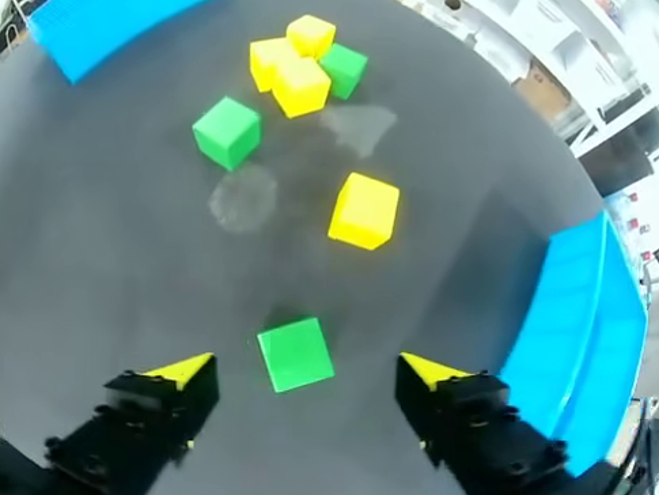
Let me check the distance from the small green cube located at (296,354) to the black tabletop located at (105,253). (Unit: cm) Reply in plain English.
Roughly 13.9 cm in a straight line.

Let me check the distance from the spot at pixel (393,419) to the lone yellow cube located at (364,210). (Unit: cm) Reply in plain English.
Roughly 12.8 cm in a straight line.

Let me check the distance from the spot at pixel (201,373) to the spot at pixel (146,276). (Unit: cm) Reply in plain English.
Roughly 8.9 cm in a straight line.

